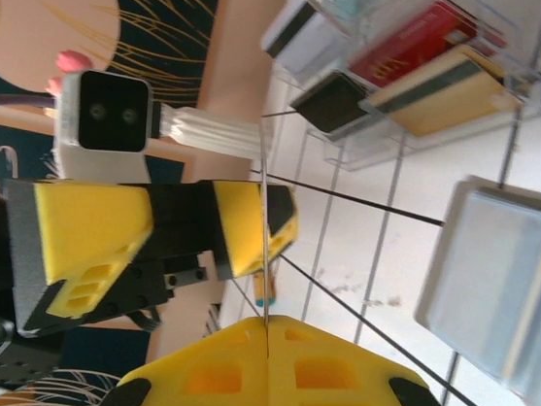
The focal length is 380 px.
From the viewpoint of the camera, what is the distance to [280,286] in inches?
20.01

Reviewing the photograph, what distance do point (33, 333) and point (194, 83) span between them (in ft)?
2.11

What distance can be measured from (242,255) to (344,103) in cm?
18.2

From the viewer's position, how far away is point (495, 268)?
22.2 centimetres

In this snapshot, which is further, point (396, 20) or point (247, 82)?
point (247, 82)

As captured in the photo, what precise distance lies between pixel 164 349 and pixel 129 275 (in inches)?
26.47

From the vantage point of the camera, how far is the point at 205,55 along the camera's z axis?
2.359 ft

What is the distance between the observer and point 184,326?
0.80 meters

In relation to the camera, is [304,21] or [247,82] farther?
[247,82]

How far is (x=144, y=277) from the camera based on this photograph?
19.7 cm

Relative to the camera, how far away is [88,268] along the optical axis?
12.3 centimetres

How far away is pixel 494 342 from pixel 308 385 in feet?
0.63

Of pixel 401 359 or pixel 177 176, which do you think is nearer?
pixel 401 359

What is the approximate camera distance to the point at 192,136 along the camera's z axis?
22.77 inches

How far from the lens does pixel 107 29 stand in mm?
656

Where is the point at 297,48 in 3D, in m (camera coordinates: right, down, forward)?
(0.024, -0.139, 0.341)

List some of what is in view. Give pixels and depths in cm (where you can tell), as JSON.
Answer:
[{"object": "red card", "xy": [425, 42], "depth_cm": 23.4}, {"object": "clear divided tray", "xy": [493, 17]}, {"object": "orange-yellow card", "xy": [445, 90], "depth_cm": 24.6}]

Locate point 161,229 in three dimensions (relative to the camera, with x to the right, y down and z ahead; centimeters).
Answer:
(-6.1, 1.5, 21.2)
